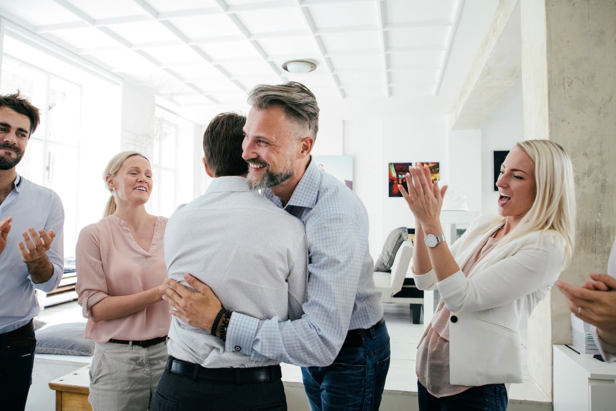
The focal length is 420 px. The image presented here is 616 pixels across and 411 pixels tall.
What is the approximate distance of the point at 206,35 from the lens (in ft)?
18.0

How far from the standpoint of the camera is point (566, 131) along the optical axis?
2.42 metres

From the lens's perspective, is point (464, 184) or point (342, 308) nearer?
point (342, 308)

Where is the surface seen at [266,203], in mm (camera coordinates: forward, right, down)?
(1149, -114, -5)

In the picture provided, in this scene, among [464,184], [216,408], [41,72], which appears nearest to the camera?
[216,408]

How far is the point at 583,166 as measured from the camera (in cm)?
239

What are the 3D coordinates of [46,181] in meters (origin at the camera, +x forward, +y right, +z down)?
(6.41, -4.06, -0.37)

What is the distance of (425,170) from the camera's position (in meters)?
1.38

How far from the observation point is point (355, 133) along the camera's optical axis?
9598mm

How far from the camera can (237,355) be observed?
1091mm

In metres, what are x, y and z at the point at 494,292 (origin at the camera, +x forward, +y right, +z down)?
(1.35, 0.60, 0.28)

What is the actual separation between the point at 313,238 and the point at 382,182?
834cm

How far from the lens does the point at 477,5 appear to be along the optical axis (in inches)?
175

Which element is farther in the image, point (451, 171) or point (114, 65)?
point (451, 171)

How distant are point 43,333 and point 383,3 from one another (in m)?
4.45

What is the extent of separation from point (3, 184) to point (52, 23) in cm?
436

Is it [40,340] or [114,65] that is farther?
[114,65]

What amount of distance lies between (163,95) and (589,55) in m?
7.10

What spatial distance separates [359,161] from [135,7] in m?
5.89

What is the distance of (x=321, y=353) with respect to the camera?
1085 mm

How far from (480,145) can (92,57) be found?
7421 mm

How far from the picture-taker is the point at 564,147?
2427 mm

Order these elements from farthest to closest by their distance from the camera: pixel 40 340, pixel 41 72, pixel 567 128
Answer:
pixel 41 72 > pixel 40 340 > pixel 567 128
